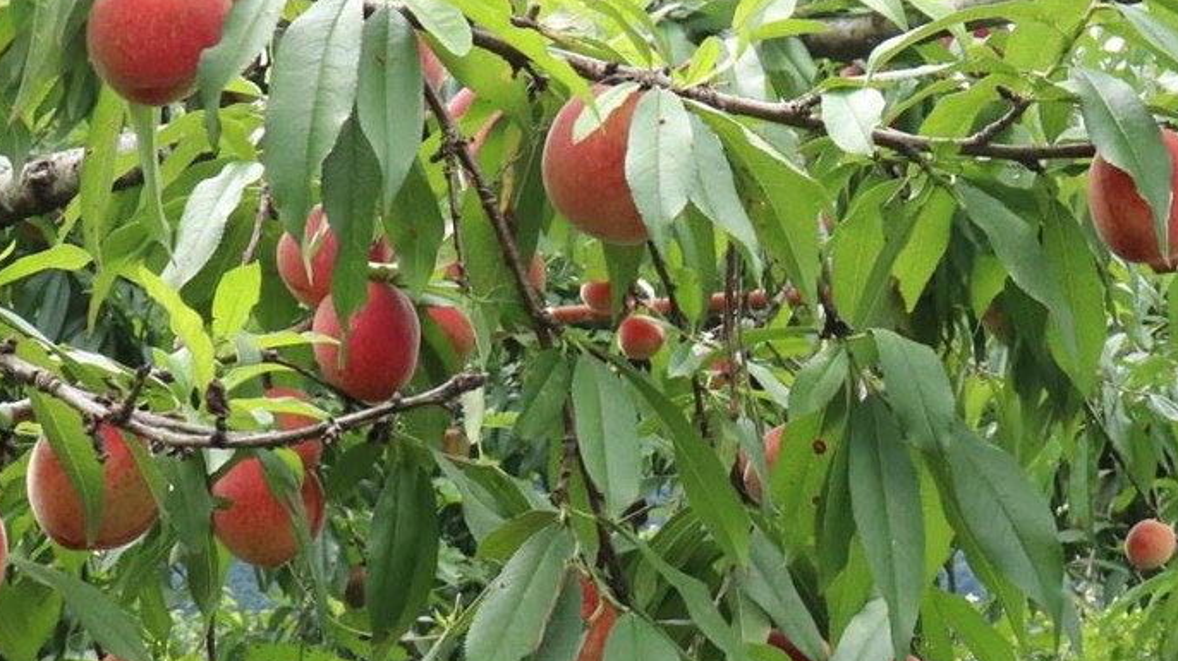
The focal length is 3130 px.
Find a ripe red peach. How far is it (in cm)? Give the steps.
Position in the image: (593, 174)
Opposite edges: (572, 100), (610, 241)
Size in pixels = √((610 − 572)² + (241 − 100)²) = 146 px
Actual size ≈ 7.0 cm
Distance = focal length × actual size / size in pixels = 3130 × 7.0 / 146 = 150.1 cm
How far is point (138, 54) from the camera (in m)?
1.432
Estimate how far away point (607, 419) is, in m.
1.515
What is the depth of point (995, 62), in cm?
149.4
